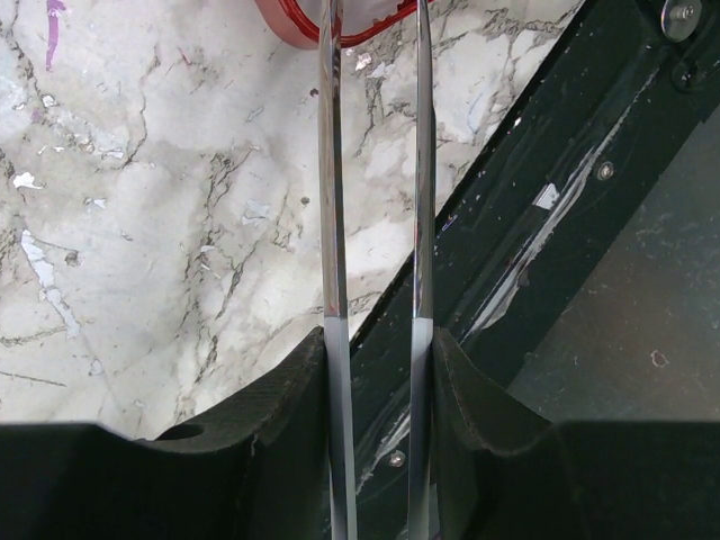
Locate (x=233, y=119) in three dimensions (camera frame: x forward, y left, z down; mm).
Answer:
(231, 58, -69)

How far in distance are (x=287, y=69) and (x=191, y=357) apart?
156mm

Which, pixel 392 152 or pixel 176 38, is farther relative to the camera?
pixel 392 152

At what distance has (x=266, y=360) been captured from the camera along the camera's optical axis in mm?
284

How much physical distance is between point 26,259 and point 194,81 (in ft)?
0.356

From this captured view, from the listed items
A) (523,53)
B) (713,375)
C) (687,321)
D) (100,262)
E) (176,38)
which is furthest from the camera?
(713,375)

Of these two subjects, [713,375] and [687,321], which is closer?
[687,321]

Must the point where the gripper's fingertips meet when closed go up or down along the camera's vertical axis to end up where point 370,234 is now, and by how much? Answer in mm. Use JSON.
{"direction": "up", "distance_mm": 40}

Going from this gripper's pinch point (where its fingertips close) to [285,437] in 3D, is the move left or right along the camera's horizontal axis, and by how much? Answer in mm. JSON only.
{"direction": "left", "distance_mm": 18}

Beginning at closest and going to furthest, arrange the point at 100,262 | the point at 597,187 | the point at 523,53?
1. the point at 100,262
2. the point at 523,53
3. the point at 597,187

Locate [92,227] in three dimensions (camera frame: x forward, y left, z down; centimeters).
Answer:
(23.2, 12.0, -1.9)

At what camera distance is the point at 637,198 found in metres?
0.319

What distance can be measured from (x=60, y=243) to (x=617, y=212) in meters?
0.323

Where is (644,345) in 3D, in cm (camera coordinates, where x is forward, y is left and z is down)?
(38.3, -23.7, 6.3)

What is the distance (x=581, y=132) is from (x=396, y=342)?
174 millimetres

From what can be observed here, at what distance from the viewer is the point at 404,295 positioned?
296mm

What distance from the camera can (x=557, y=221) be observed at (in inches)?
12.10

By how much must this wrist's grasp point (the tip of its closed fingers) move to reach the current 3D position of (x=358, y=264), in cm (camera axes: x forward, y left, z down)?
(12.9, 0.7, -2.3)

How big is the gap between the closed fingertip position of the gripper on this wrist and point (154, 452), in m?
0.110

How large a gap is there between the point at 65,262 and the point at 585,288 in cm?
31.4

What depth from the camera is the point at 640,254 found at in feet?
1.120

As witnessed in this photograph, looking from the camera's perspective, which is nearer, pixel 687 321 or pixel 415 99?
pixel 415 99

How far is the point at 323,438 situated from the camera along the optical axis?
105 millimetres

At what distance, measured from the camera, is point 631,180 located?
31.2 cm

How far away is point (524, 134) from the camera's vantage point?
0.279 meters

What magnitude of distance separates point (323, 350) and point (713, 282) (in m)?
0.401

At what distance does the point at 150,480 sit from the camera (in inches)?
1.59
